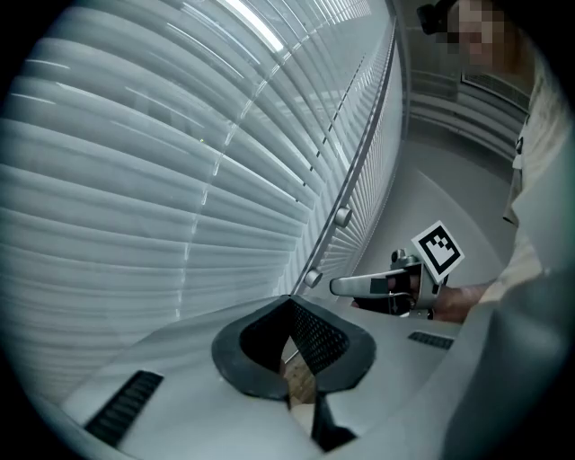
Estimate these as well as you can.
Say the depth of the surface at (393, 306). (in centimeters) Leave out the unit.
15.6

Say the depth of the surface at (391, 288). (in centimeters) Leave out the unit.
14.7

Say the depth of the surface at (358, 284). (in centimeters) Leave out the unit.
16.7

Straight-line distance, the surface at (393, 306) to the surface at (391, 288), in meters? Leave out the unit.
0.043

